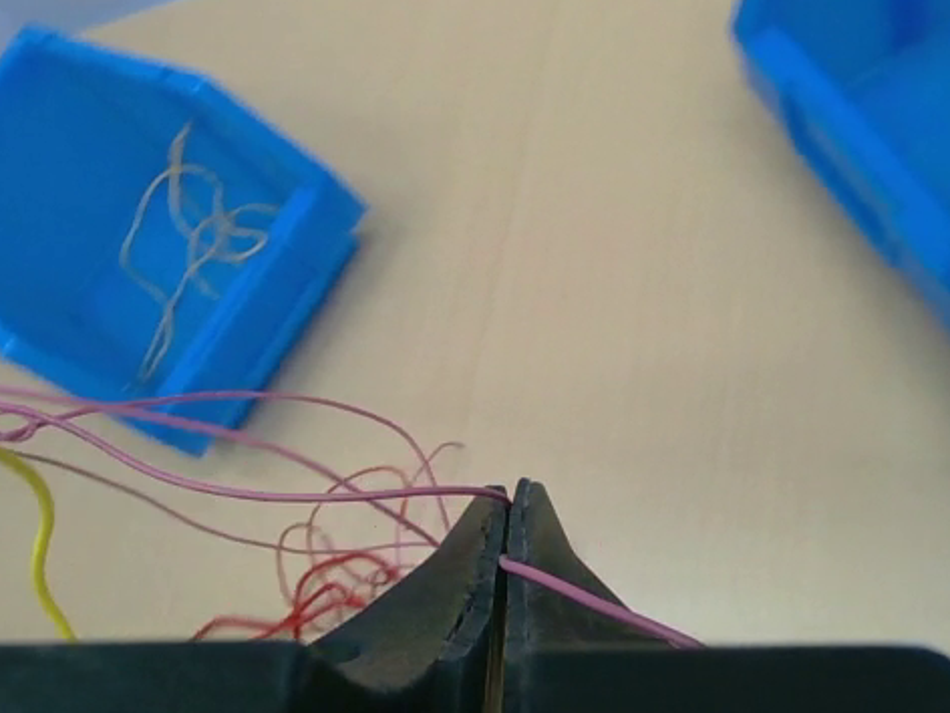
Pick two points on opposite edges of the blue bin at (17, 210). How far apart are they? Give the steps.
Real size ≈ 14.6 cm
Edges: (23, 366), (227, 96)
Size in the image = √((227 − 23)² + (366 − 96)²) = 338 px
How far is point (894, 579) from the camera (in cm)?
26.0
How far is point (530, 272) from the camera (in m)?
0.374
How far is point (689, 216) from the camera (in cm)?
34.9
